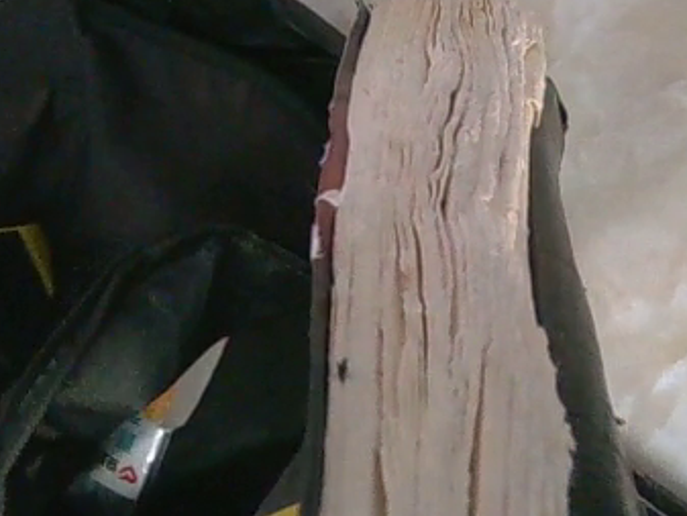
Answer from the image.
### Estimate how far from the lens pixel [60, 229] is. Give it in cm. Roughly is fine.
41

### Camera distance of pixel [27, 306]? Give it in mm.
369

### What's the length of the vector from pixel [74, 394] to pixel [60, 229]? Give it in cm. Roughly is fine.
9

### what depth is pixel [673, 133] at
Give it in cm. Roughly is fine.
33

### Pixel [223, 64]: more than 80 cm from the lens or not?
no

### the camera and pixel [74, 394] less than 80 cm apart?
yes

